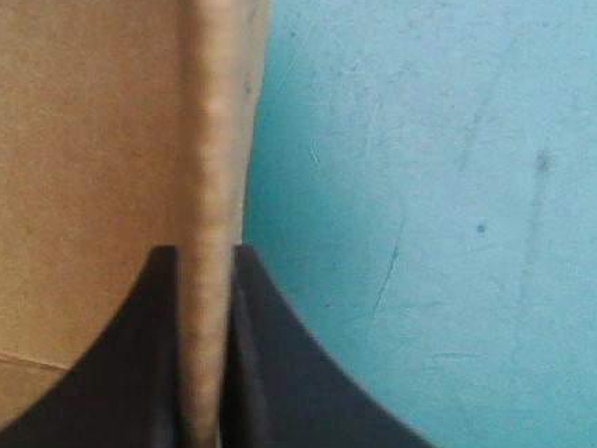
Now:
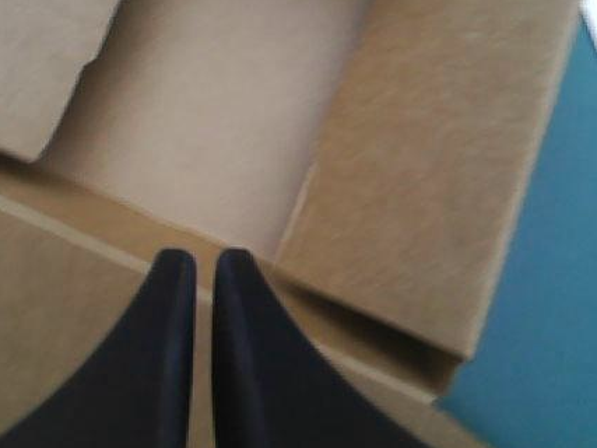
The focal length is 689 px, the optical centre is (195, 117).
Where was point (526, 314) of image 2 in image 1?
out of view
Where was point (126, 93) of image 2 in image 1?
out of view
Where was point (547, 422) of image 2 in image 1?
out of view
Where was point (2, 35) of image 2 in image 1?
out of view
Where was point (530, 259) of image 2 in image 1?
out of view
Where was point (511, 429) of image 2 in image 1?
out of view
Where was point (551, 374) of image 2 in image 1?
out of view
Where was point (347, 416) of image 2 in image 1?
on the gripper
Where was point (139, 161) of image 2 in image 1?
out of view
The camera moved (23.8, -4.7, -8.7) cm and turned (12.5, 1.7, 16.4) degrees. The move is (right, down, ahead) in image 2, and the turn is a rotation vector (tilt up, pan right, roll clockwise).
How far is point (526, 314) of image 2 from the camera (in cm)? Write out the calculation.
Same point in image 1: out of view, so can't triangulate
Depth by eye: about 33.9 cm
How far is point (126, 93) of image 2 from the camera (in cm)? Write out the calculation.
Same point in image 1: out of view, so can't triangulate
Depth by eye: about 39.6 cm
